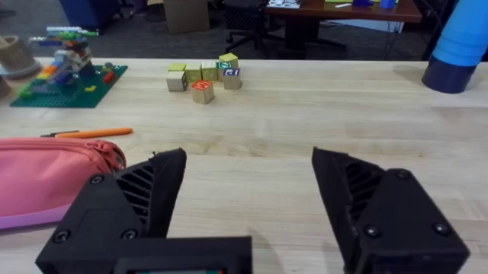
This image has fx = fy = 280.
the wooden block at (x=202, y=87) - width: 38 mm
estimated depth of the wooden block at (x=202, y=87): 493 mm
